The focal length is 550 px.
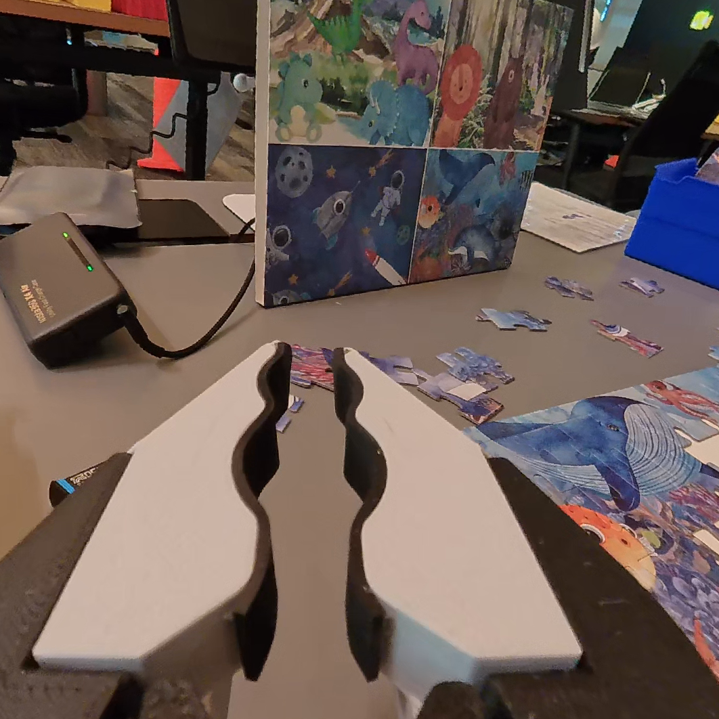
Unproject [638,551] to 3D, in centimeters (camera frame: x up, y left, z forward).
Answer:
(-9.6, -13.5, 26.9)

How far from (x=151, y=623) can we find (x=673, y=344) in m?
0.54

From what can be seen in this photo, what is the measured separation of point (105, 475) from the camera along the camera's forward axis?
0.09 m

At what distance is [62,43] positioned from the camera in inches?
59.46

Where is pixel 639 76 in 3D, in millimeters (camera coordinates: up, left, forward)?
(1945, -1939, 4190)

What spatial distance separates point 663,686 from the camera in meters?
0.06

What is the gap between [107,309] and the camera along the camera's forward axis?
291 millimetres

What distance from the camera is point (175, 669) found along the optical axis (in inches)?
2.34

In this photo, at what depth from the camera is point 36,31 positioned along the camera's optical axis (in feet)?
4.79

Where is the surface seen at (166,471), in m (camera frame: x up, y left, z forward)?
(-0.019, 0.033, 0.089)

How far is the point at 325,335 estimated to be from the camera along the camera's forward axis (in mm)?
388

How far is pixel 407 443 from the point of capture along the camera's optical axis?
9.9 centimetres

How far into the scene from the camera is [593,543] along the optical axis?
80mm

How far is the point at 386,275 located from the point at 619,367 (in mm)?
199

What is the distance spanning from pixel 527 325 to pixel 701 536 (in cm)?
22.3
